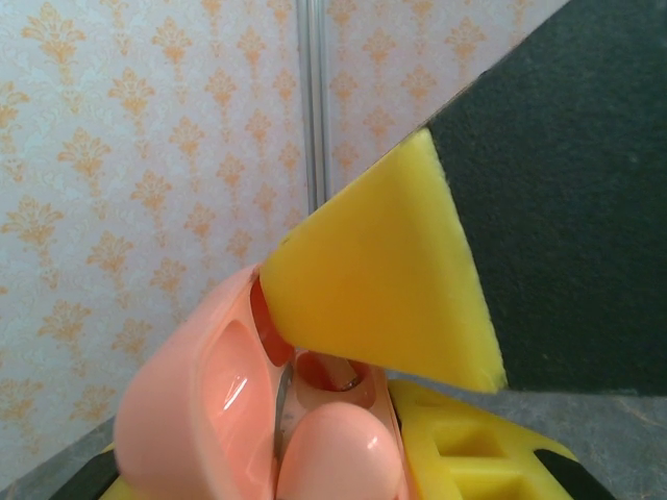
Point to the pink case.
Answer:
(177, 406)

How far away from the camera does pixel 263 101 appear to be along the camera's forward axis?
0.679 m

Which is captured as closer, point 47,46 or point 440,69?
point 47,46

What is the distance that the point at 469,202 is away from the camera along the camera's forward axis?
4.8 centimetres

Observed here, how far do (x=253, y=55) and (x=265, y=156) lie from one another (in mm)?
159

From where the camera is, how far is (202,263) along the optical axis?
0.638m

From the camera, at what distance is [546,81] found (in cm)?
4.5

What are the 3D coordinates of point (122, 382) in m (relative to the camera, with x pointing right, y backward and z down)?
(-0.283, -0.559, 0.181)

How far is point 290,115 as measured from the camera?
73.8 cm

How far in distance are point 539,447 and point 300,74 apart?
2.511 ft

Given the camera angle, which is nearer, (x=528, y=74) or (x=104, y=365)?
(x=528, y=74)

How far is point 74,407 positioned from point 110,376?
0.053m

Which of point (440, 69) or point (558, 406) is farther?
point (440, 69)

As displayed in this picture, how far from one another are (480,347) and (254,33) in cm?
69.7

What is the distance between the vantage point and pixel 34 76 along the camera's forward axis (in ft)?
1.356

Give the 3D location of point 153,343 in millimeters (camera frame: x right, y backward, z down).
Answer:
(-253, -591, 134)

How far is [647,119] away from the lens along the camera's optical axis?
0.044m

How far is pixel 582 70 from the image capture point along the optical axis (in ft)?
0.146
